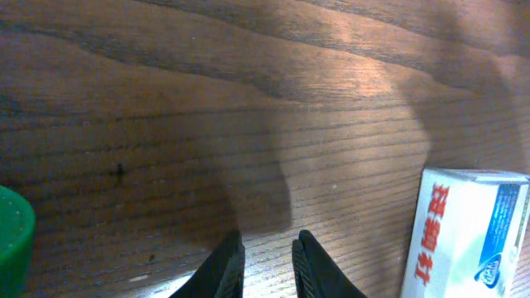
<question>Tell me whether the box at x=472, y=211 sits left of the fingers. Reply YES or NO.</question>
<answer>NO</answer>
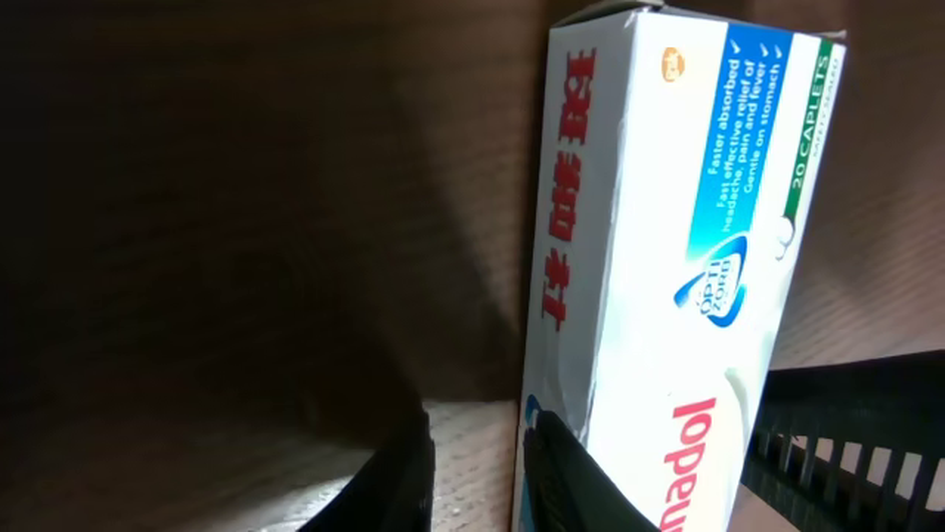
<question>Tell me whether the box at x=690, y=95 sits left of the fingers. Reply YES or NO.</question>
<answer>NO</answer>
